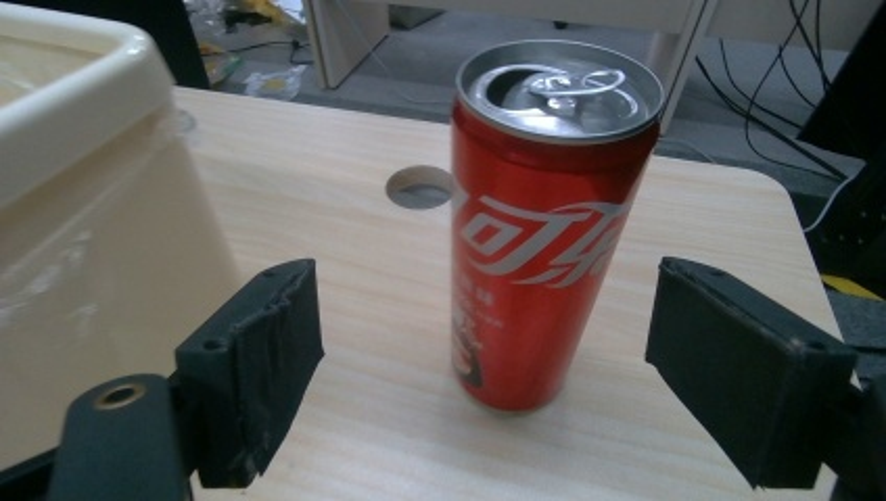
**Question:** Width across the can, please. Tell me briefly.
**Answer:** The breadth of the can is about 5 cm.

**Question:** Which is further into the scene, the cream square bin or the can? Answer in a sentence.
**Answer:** Between the cream square bin and the can, the one lying at greater depth is the cream square bin.

